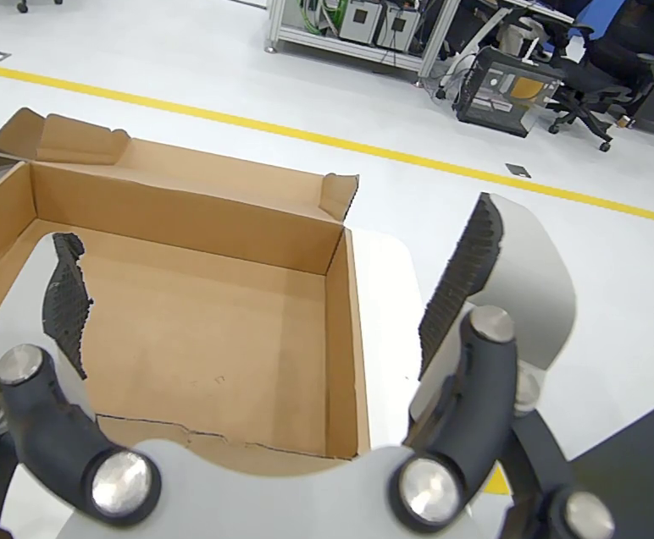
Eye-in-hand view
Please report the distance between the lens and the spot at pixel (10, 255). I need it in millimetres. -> 340 millimetres
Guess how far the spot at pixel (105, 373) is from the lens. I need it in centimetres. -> 30.2 centimetres
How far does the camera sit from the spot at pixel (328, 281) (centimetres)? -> 41.9 centimetres
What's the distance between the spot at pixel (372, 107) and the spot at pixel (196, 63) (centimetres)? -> 105.9 centimetres
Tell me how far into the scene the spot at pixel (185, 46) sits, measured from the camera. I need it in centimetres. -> 227.8 centimetres
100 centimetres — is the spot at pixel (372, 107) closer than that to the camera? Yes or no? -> No
